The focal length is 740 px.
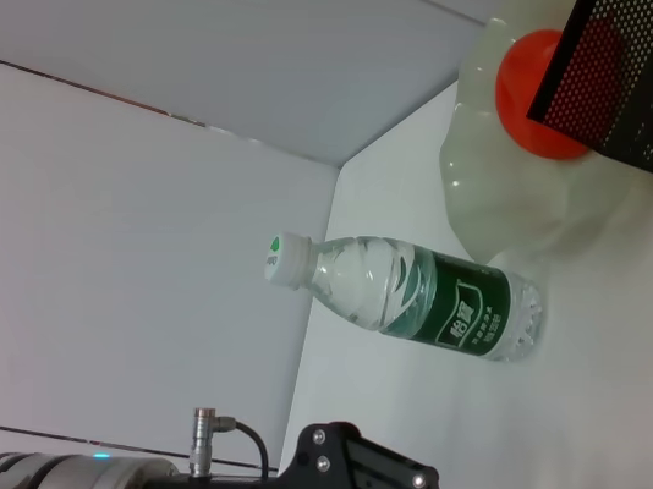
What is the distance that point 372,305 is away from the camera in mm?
442

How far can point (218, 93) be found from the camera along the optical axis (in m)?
0.850

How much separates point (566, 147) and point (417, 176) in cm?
28.1

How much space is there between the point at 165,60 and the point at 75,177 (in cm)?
19.3

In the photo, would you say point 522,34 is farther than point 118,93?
No

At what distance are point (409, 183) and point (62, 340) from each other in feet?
1.429

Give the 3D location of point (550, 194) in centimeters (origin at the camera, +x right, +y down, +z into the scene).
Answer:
(14.8, -3.3, 48.4)

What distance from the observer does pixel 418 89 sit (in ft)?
2.453

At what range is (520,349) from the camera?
1.538ft

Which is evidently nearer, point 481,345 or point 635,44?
point 635,44

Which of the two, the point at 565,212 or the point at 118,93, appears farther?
the point at 118,93

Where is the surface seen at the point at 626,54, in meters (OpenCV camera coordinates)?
(0.134, -0.085, 0.330)

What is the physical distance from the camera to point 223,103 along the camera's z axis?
34.40 inches

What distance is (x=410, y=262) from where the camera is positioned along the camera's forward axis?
44.6cm

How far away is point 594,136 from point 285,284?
0.633 ft

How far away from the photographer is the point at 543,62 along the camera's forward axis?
443 millimetres

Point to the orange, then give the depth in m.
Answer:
(521,83), 0.453 m

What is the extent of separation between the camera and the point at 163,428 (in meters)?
0.883

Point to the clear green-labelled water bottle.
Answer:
(407,294)
